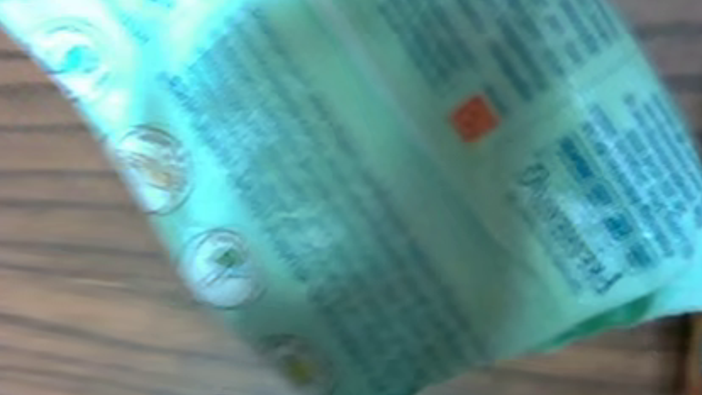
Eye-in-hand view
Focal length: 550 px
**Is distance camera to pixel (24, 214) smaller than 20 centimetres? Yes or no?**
yes

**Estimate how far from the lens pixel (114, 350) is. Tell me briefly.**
The camera's distance to pixel (114, 350) comes out to 11.5 centimetres.

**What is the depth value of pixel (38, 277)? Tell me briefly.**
The range from the camera to pixel (38, 277) is 11.3 centimetres.

